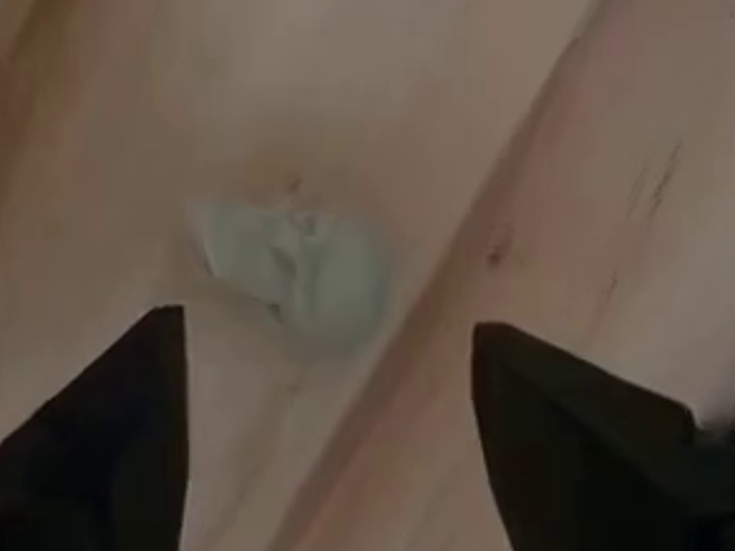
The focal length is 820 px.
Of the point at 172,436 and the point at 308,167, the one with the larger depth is the point at 308,167.
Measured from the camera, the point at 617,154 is 15.4 cm away.
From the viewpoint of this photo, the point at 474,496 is 16.1 cm away.
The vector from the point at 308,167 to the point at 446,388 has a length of 4.9 cm.
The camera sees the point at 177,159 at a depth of 12.6 cm.
